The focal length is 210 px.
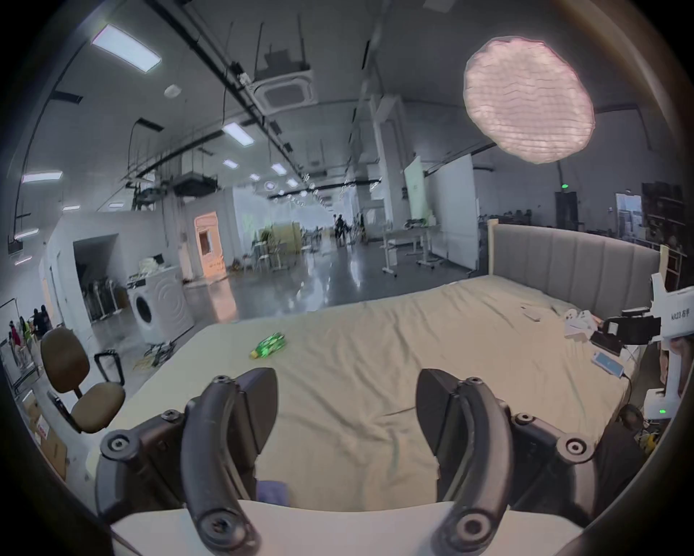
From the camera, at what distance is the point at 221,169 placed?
591.3 centimetres

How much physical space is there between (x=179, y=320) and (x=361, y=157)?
7.550 metres

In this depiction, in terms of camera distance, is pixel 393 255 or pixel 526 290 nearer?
pixel 526 290

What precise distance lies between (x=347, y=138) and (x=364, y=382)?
865.6 cm

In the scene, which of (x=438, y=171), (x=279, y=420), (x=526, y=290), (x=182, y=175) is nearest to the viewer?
(x=279, y=420)

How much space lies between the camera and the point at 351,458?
1.029 feet

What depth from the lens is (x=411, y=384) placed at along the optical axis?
0.499 m

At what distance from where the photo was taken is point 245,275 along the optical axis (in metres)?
5.591

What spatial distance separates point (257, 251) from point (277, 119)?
15.045 feet

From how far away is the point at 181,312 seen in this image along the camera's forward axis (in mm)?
2038

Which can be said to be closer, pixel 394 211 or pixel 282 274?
pixel 282 274

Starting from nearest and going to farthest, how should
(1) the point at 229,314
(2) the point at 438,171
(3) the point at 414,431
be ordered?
(3) the point at 414,431
(1) the point at 229,314
(2) the point at 438,171

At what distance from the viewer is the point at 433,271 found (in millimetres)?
3210

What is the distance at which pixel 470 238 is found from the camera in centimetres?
276.5

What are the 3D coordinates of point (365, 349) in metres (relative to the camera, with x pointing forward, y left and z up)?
(0.705, -0.065, -0.250)

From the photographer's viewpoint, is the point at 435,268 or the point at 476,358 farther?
the point at 435,268

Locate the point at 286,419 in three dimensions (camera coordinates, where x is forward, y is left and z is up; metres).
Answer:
(0.428, 0.153, -0.355)

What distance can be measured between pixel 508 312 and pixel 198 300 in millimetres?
5067

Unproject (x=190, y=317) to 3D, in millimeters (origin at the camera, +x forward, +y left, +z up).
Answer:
(2191, 2081, -508)

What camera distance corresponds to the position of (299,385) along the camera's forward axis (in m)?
0.557

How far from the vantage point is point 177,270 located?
203.9cm

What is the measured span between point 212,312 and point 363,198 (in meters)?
6.287

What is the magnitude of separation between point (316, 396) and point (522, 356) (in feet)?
2.103
